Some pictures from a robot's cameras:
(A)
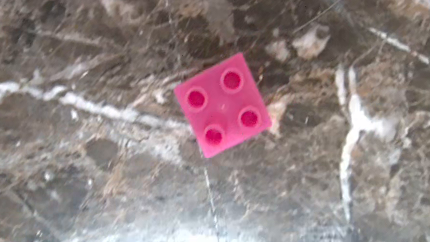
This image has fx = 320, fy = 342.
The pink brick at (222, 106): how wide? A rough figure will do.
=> 0.03 m
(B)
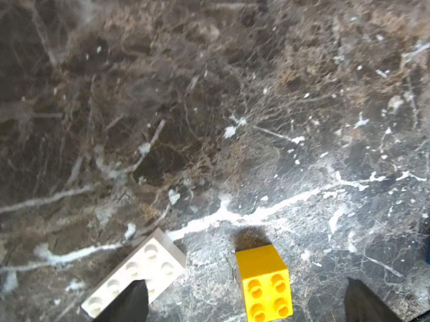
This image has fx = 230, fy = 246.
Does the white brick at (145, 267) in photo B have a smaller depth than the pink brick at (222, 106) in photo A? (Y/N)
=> N
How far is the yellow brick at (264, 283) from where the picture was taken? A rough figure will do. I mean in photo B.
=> 0.16 m
